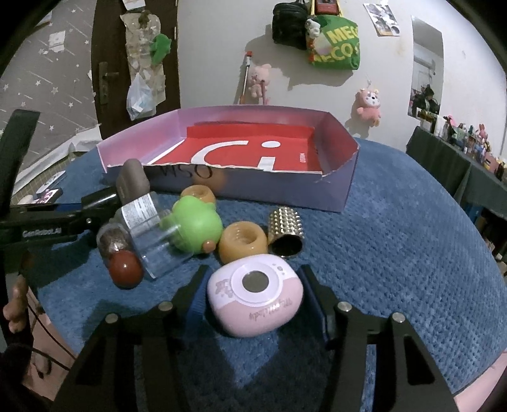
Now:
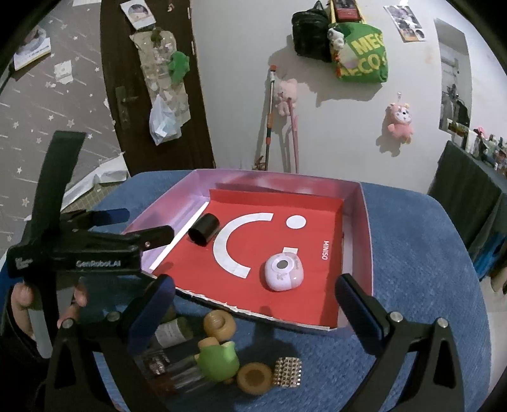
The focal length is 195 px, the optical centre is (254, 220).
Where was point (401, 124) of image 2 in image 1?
[370, 107]
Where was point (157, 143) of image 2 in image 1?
[132, 118]
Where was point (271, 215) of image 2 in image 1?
[246, 141]
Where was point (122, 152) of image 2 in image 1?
[98, 124]
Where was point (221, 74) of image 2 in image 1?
[198, 58]
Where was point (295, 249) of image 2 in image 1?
[273, 157]
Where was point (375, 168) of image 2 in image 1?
hidden
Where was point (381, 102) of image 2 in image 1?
[352, 88]
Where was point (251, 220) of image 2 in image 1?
[227, 144]
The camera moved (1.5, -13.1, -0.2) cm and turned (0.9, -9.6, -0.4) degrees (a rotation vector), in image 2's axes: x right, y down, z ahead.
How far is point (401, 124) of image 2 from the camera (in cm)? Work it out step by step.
Match in image 1: (370, 107)
Lens distortion: too large to triangulate
Estimated depth ≈ 79.8 cm
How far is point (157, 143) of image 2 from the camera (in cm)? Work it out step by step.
Match in image 1: (132, 118)
Lens distortion: too large to triangulate
Estimated depth ≈ 97.3 cm
